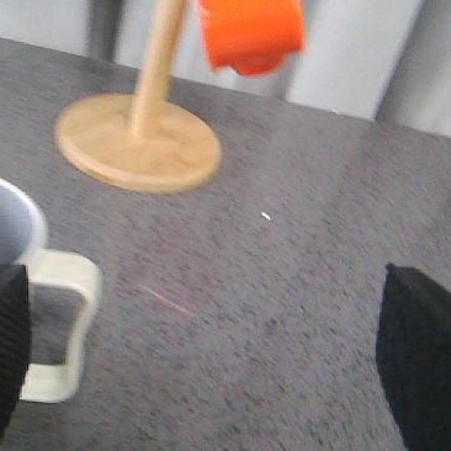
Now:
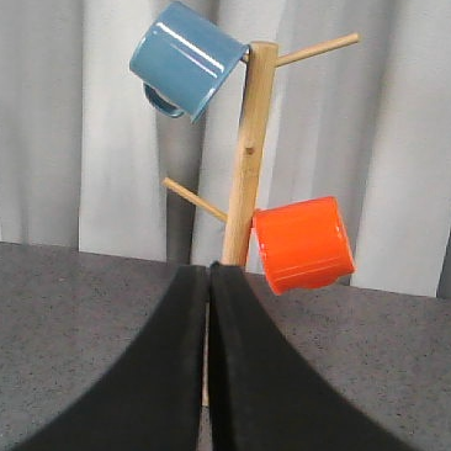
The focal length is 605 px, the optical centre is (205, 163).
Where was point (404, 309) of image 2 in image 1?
[339, 126]
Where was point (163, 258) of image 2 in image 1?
[82, 51]
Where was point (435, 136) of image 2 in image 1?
out of view
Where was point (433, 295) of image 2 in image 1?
[369, 117]
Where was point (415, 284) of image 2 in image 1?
[354, 105]
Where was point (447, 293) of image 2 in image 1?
[384, 118]
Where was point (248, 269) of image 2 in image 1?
[178, 67]
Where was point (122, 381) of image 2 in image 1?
on the gripper
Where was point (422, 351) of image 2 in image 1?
[353, 163]
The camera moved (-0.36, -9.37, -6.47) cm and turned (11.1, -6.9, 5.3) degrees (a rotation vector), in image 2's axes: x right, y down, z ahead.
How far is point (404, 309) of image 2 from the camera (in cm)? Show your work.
Same point in image 1: (339, 126)
Lens distortion: small
Corrected for the turn = (339, 126) rotated by (-11.1, 6.9, -5.3) degrees = (420, 228)
Disparity in y = 228 - 309 = -81 px
Pixels from centre = 228 - 163 = 65 px
Depth = (focal length × move down - pixels from centre × move ahead) / disparity = (605 × (-9.37) - 65 × (-6.47)) / (-81) = (-5668.85 - (-420.55)) / (-81) = -5248.3 / (-81) = 64.8 cm
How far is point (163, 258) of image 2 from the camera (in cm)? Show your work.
Same point in image 1: (82, 51)
Lens distortion: small
Corrected for the turn = (82, 51) rotated by (-11.1, 6.9, -5.3) degrees = (154, 178)
Disparity in y = 178 - 258 = -80 px
Pixels from centre = 178 - 163 = 15 px
Depth = (focal length × move down - pixels from centre × move ahead) / disparity = (605 × (-9.37) - 15 × (-6.47)) / (-80) = (-5668.85 - (-97.05)) / (-80) = -5571.8 / (-80) = 69.6 cm
